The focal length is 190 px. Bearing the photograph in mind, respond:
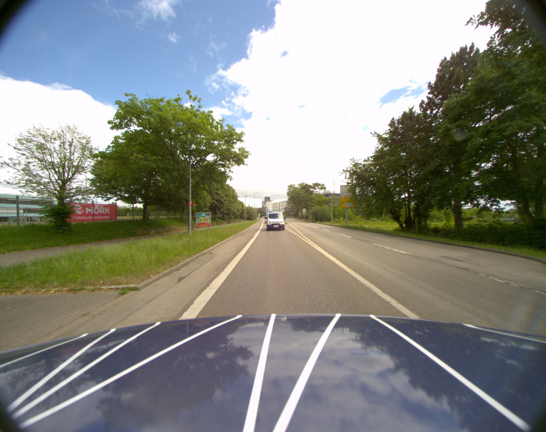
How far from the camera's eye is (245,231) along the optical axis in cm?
2136

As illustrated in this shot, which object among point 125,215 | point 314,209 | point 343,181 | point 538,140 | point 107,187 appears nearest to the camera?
point 538,140

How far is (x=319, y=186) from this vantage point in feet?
189

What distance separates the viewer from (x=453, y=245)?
394 inches

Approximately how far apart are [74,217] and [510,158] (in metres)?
29.6

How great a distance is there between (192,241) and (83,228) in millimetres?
11160

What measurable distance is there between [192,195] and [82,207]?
7013mm

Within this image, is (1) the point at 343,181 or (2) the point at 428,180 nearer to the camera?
(2) the point at 428,180

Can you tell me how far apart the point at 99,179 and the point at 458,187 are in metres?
28.0

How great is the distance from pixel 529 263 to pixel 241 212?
62.7m

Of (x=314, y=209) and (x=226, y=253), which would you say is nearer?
(x=226, y=253)

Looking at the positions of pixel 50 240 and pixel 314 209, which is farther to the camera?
pixel 314 209

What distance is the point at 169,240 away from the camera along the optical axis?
11659 mm

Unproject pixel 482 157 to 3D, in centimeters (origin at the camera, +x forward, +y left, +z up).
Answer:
(1155, -1255, 363)

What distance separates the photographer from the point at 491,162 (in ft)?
33.6

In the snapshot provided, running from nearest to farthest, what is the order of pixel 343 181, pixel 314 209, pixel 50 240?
pixel 50 240, pixel 343 181, pixel 314 209

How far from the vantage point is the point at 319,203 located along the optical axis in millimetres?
56886

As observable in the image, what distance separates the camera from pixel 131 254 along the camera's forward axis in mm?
6562

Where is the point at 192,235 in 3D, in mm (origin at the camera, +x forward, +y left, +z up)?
(13739, 5841, -1226)

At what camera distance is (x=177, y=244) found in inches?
359

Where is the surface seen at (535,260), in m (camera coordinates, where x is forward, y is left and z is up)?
(6.80, -9.27, -1.49)

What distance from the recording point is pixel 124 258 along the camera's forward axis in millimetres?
6175

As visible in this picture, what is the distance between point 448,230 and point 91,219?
103 ft
